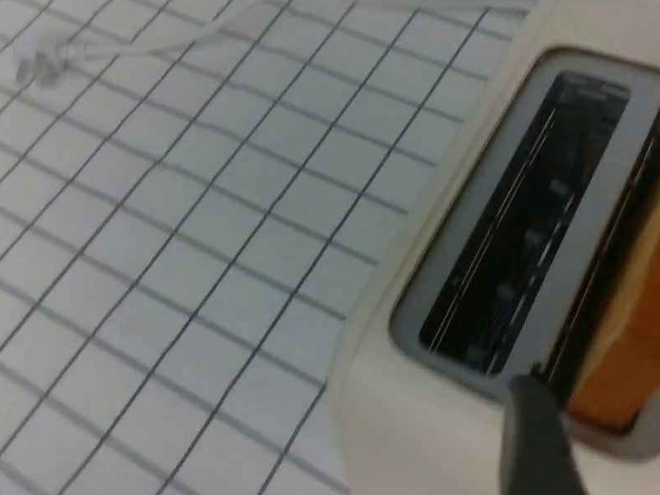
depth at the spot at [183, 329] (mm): 469
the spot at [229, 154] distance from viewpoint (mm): 539
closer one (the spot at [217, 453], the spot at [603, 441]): spot at [603, 441]
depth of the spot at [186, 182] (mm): 533
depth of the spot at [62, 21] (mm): 656
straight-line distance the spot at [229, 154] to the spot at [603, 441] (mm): 371
